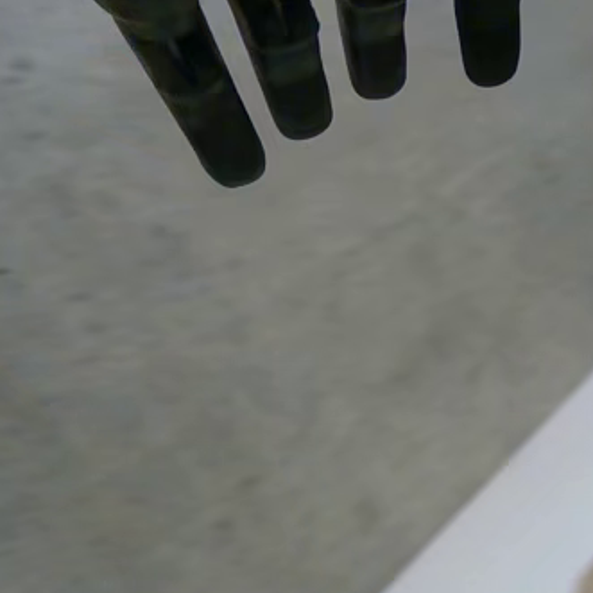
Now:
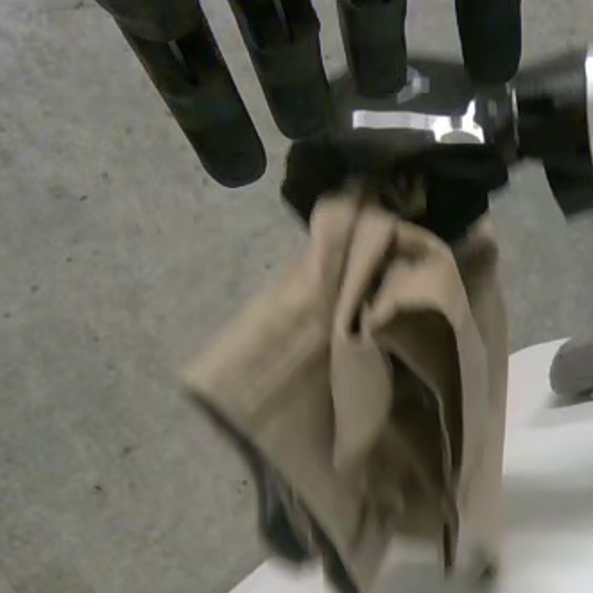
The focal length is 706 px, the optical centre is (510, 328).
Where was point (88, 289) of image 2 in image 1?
[197, 325]
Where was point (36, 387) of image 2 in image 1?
[157, 428]
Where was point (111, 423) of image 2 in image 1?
[231, 457]
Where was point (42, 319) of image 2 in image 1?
[156, 360]
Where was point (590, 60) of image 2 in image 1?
moved
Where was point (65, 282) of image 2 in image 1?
[174, 320]
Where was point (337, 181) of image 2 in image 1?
moved
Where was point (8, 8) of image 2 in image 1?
[99, 55]
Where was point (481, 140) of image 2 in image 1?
moved
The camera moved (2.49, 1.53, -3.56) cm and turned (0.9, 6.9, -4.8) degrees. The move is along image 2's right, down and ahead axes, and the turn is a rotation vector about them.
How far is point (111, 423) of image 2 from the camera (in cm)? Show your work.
In image 1: (231, 457)
Lens distortion: small
Without the rotation = (231, 457) rotated by (-0.9, -6.9, 4.8) degrees = (115, 447)
Parallax in y = 447 - 423 = 24 px
Pixels from centre = 447 - 328 = 119 px
Depth = (focal length * move down - pixels from centre * move ahead) / parallax = (706 * 1.53 - 119 * (-3.56)) / 24 = (1080.18 - (-423.64)) / 24 = 1503.82 / 24 = 62.7 cm
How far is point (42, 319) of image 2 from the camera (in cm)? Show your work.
In image 1: (156, 360)
Lens distortion: too large to triangulate
Depth by eye ~ 60.6 cm
